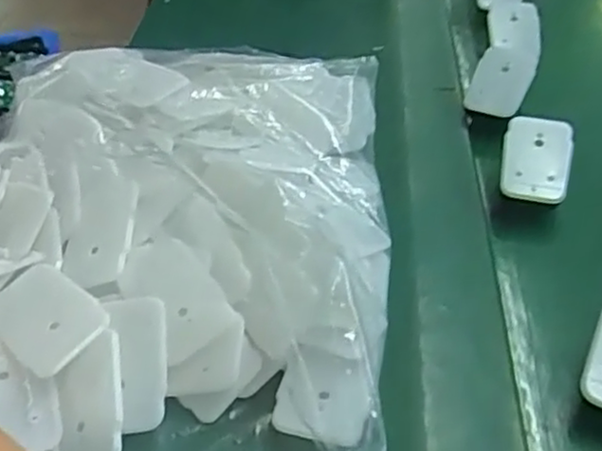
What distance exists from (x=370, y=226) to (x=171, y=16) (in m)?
0.646

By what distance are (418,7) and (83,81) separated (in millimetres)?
354

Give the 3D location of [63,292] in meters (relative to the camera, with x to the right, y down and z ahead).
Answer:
(-0.123, 0.035, 0.368)

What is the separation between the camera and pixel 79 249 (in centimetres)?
39.4

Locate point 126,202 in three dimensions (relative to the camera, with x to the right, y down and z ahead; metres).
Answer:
(-0.099, -0.013, 0.403)

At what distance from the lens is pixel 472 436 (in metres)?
0.341

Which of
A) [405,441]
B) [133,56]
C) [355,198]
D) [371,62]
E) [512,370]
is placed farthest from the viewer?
[371,62]

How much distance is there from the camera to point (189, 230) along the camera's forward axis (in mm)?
386

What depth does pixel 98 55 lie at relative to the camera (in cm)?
49.1

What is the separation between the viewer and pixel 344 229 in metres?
0.396

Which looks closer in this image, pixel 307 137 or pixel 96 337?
pixel 96 337

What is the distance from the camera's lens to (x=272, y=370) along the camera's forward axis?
0.350m

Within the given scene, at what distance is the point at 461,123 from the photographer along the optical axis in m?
0.532

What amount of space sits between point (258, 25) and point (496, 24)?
416 millimetres

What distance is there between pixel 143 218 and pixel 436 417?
0.189 m

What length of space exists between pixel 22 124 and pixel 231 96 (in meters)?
0.140

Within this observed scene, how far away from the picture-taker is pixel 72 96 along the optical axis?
0.476 metres

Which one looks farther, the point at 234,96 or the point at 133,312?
the point at 234,96

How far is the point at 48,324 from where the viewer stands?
13.91 inches

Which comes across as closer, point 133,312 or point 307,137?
point 133,312

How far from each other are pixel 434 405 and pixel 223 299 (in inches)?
4.73

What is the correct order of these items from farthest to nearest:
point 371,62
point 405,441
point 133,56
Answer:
point 371,62
point 133,56
point 405,441

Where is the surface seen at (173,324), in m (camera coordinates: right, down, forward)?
(-0.065, 0.050, 0.360)
